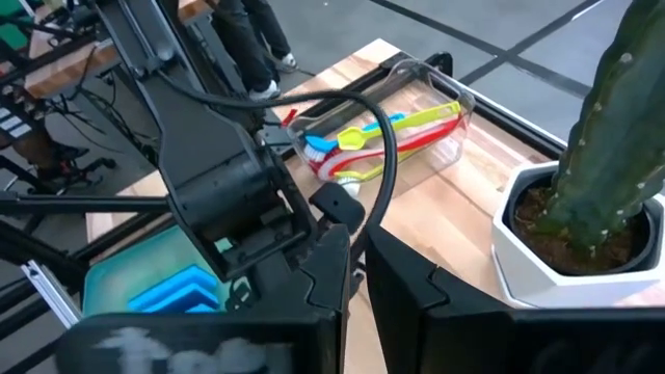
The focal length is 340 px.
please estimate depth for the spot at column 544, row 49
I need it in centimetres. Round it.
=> about 185cm
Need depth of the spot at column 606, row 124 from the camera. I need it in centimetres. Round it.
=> about 22cm
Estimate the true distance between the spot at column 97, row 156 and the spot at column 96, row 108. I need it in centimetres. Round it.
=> about 78cm
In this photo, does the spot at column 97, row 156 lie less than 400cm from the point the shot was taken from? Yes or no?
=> yes
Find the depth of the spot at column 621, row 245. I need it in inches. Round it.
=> about 12in
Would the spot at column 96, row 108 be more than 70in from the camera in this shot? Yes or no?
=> no
